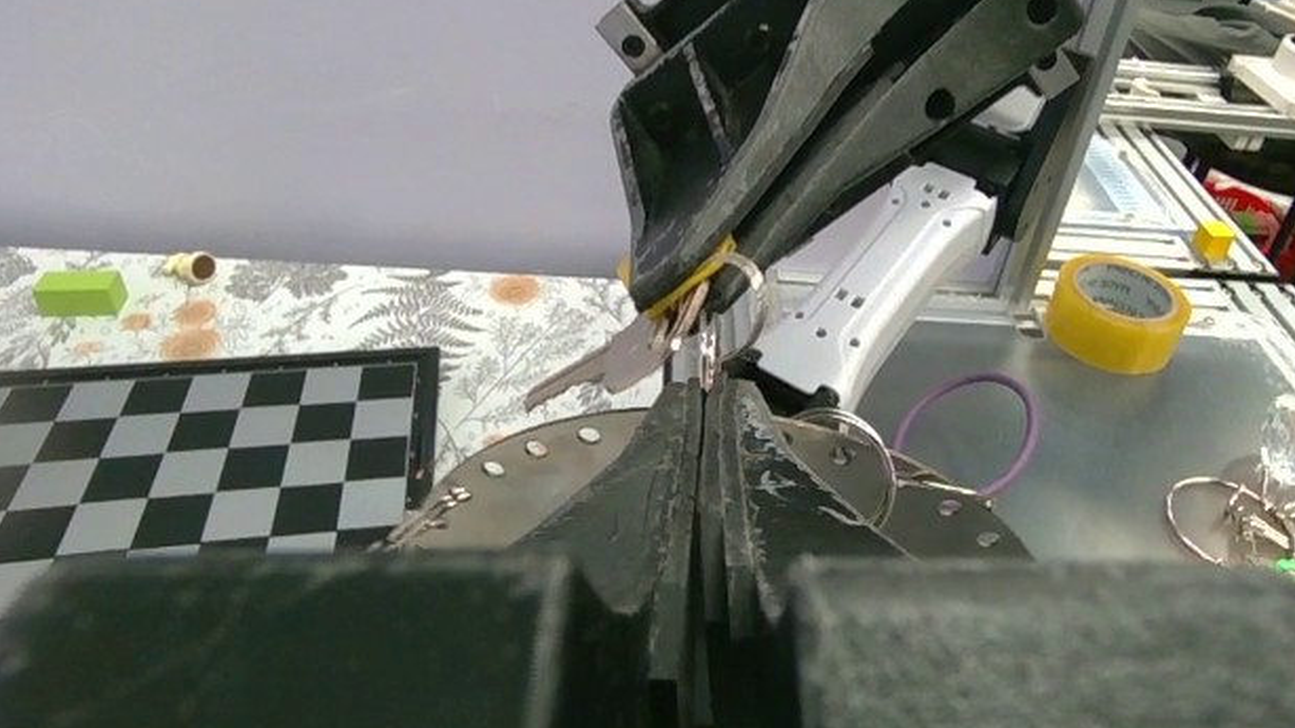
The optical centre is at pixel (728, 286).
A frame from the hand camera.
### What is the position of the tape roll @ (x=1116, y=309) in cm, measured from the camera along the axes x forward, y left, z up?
(74.4, -32.0, -1.9)

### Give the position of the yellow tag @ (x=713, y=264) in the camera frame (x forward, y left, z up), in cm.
(16.3, 0.2, 0.4)

